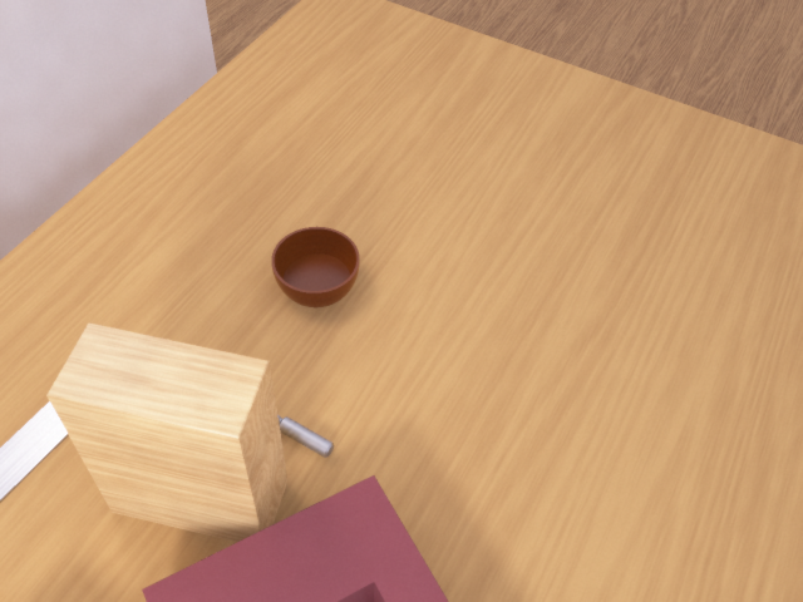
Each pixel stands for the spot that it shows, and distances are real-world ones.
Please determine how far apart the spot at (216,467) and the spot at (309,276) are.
27 cm

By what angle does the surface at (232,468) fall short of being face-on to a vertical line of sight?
90°

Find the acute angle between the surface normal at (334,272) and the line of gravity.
0°

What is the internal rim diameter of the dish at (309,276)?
7 cm

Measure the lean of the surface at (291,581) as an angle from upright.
90°

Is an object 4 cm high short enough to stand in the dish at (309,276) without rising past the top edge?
no

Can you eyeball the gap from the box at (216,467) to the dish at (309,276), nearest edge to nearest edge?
15 cm

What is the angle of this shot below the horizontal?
52°

